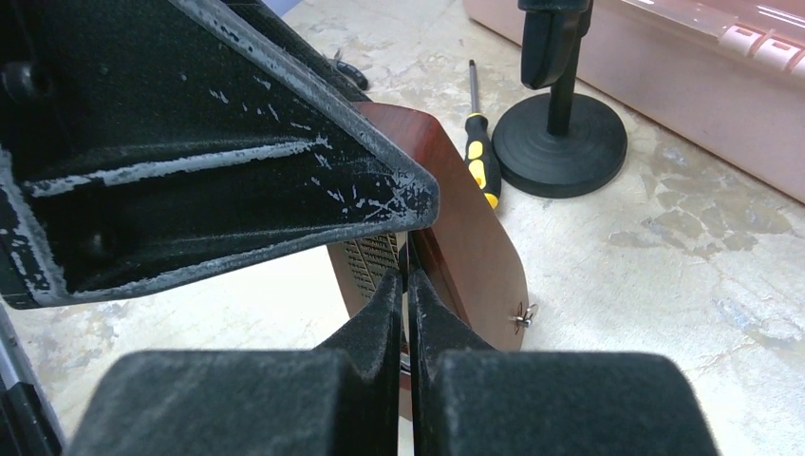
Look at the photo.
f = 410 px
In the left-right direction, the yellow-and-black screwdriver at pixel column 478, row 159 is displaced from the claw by 2.2 inches right.
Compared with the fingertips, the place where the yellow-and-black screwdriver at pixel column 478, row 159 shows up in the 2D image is higher.
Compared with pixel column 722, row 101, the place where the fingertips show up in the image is lower.
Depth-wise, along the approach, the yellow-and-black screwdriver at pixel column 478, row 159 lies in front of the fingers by 6.7 inches.
